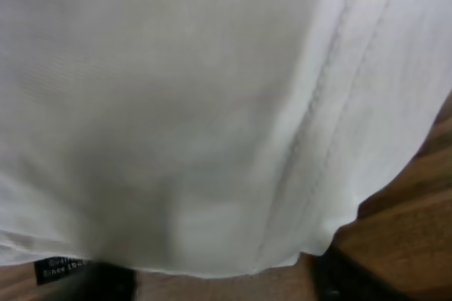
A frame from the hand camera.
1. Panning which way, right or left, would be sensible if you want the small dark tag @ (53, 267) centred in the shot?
left
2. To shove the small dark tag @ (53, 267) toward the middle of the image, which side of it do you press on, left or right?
left
